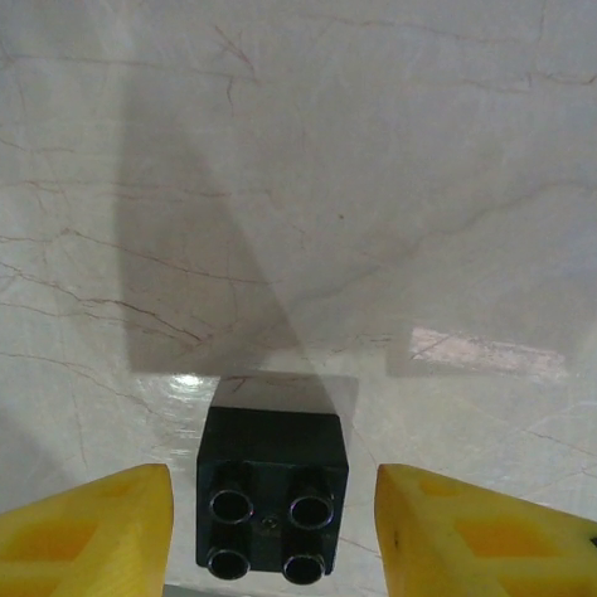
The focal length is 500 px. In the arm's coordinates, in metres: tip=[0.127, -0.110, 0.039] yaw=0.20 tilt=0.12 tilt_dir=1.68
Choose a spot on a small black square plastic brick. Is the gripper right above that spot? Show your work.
Small black square plastic brick: at (272, 510)
Going straight down, the gripper lands at: (272, 467)
Error right in the picture ~ 0.000 m
Error up in the picture ~ -0.010 m
Picture right, in the arm's axes = (cos(yaw), sin(yaw)) = (cos(0.20), sin(0.20)) = (0.980, 0.199)
Picture up, in the arm's axes = (-sin(yaw), cos(yaw)) = (-0.199, 0.980)
Move = error right * picture right + error up * picture up = 0.000 * (0.980, 0.199) + (-0.010) * (-0.199, 0.980) = (0.002, -0.010) m
Goal = tip + move = (0.127, -0.110) + (0.002, -0.010) = (0.129, -0.120) m
Distance to move = sqrt(0.002**2 + (-0.010)**2) = 0.010 m
Lined up (within 0.02 m)? 0.010 < 0.02, so yes
